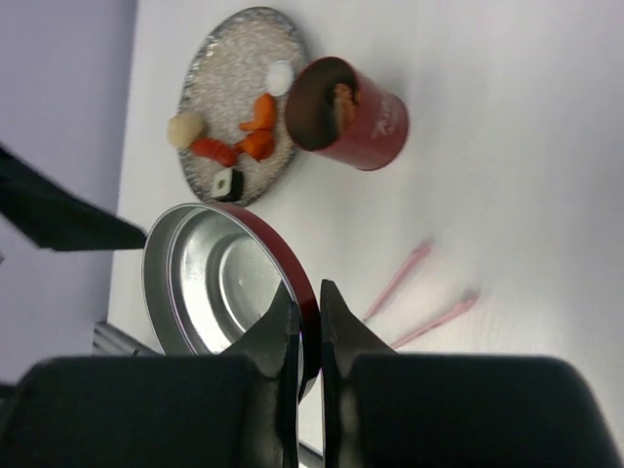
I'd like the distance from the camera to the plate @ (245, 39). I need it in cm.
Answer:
53 centimetres
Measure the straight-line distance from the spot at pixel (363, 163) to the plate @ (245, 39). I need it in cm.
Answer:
29 centimetres
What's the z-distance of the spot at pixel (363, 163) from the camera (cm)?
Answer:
39 centimetres
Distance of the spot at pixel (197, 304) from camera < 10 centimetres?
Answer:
no
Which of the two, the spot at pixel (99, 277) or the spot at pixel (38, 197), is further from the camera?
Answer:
the spot at pixel (99, 277)
